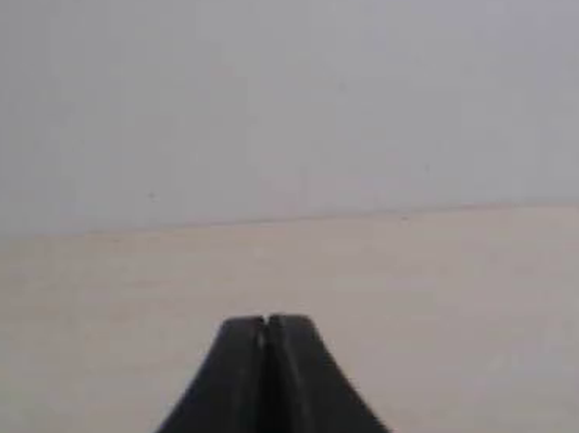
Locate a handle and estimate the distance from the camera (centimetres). no handle visible
